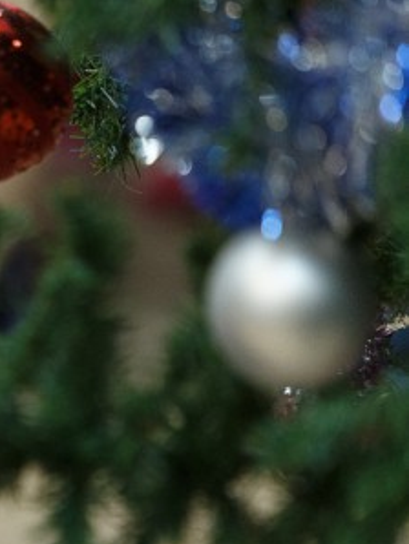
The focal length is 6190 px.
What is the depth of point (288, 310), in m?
2.583
